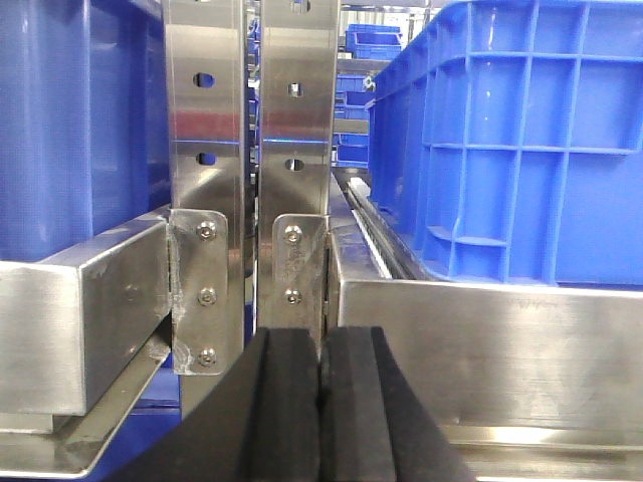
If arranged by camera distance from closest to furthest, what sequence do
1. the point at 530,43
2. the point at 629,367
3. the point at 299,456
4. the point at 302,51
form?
1. the point at 299,456
2. the point at 629,367
3. the point at 530,43
4. the point at 302,51

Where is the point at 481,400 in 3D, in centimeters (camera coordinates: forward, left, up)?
(23.9, -8.3, -8.8)

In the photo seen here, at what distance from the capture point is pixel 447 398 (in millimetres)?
249

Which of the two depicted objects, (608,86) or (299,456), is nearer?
(299,456)

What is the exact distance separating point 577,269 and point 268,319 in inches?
7.91

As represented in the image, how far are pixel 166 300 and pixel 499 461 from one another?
0.740 feet

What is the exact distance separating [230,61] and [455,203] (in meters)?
0.162

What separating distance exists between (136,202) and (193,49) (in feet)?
0.426

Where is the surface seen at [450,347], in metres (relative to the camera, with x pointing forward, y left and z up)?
(0.245, -0.070, -0.065)

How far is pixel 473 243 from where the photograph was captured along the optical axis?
280 millimetres

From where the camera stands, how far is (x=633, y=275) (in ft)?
0.953

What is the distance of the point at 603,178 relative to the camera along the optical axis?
0.280m

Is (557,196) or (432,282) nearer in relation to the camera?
(432,282)

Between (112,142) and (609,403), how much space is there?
0.319m

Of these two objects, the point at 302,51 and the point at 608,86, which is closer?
the point at 608,86

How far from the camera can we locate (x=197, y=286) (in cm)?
35.2

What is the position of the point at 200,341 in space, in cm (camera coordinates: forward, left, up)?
(36.7, 8.1, -9.3)

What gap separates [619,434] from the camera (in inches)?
9.30

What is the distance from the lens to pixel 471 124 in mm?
276

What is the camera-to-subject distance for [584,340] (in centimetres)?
22.8

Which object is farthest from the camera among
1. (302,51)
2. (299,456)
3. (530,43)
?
(302,51)

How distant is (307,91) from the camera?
12.57 inches

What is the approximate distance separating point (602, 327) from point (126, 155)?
30.7cm
